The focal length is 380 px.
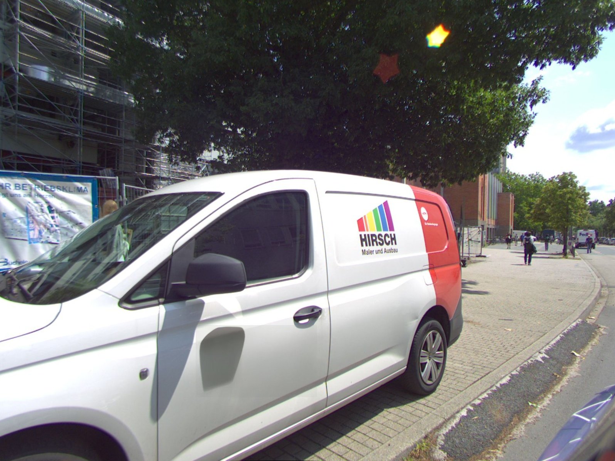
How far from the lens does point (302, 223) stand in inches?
96.6

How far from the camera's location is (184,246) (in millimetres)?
3382

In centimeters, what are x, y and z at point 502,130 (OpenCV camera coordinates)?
(775, -385, 1580)

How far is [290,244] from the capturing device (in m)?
2.58

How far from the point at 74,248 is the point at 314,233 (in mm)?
1813

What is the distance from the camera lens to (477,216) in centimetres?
4530

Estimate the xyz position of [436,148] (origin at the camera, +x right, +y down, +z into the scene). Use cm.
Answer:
(544, -334, 1656)

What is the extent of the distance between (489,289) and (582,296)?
1.88m

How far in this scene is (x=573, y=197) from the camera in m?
29.4

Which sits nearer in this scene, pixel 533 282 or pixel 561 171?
pixel 533 282

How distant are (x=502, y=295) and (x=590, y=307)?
147 cm

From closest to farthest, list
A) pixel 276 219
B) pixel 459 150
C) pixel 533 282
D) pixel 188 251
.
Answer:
1. pixel 276 219
2. pixel 188 251
3. pixel 533 282
4. pixel 459 150

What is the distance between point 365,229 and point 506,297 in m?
6.81

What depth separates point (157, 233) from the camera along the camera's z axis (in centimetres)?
184

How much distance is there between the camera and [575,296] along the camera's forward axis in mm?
9001

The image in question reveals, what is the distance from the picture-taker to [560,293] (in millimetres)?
9367

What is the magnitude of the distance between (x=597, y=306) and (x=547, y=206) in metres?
31.6

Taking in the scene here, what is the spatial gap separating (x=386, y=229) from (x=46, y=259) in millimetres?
2488

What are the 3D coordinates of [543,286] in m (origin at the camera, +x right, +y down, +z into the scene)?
(6.22, 1.42, 10.65)

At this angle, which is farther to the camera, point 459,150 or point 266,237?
point 459,150

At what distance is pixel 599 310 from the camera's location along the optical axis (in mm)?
8210

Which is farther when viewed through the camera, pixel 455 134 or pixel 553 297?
pixel 455 134

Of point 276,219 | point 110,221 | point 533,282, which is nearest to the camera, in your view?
point 276,219
